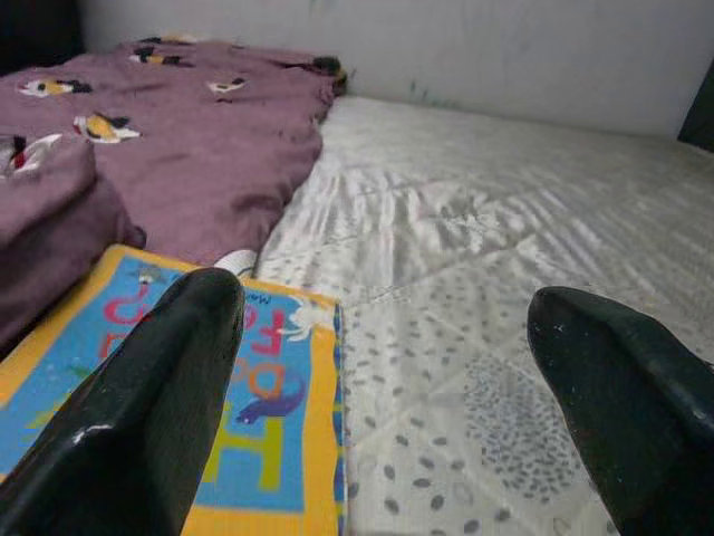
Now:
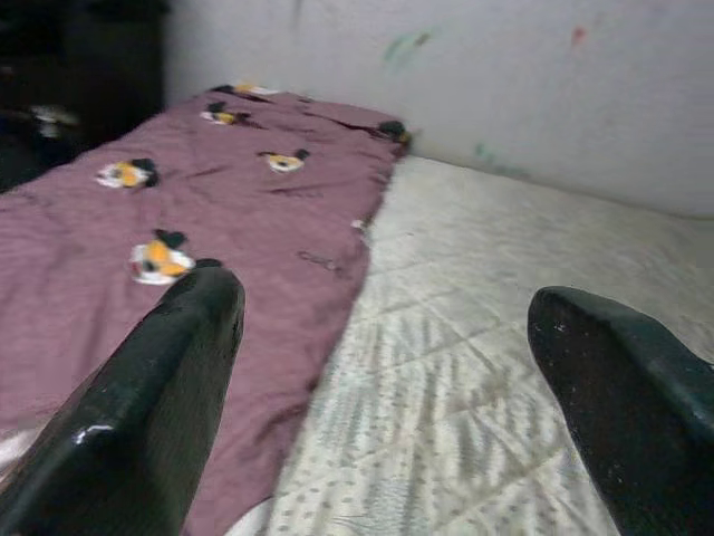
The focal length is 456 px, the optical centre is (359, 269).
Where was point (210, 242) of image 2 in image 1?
[156, 124]
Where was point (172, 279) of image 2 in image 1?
[119, 142]
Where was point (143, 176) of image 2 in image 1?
[72, 88]
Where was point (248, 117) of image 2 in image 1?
[179, 59]
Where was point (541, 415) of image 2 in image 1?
[510, 220]
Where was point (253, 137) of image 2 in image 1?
[188, 71]
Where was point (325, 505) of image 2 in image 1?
[315, 264]
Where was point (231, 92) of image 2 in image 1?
[159, 42]
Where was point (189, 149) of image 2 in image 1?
[120, 75]
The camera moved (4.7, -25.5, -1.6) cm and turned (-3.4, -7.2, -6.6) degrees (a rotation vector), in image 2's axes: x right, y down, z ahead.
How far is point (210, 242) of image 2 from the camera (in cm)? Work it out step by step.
Match in image 1: (156, 124)
Lens distortion: small
Without the rotation = (156, 124) rotated by (3.4, 7.2, 6.6) degrees = (236, 82)
Parallax in y = 82 - 242 = -160 px
Pixels from centre = 82 - 269 = -187 px
Depth = (focal length * move down - pixels from centre * move ahead) / parallax = (456 * (-25.5) - (-187) * (-1.6)) / (-160) = (-11628 - 299.2) / (-160) = -11927.2 / (-160) = 74.5 cm
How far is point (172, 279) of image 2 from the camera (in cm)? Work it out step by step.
Match in image 1: (119, 142)
Lens distortion: small
Without the rotation = (119, 142) rotated by (3.4, 7.2, 6.6) degrees = (201, 97)
Parallax in y = 97 - 279 = -182 px
Pixels from centre = 97 - 269 = -172 px
Depth = (focal length * move down - pixels from centre * move ahead) / parallax = (456 * (-25.5) - (-172) * (-1.6)) / (-182) = (-11628 - 275.2) / (-182) = -11903.2 / (-182) = 65.4 cm
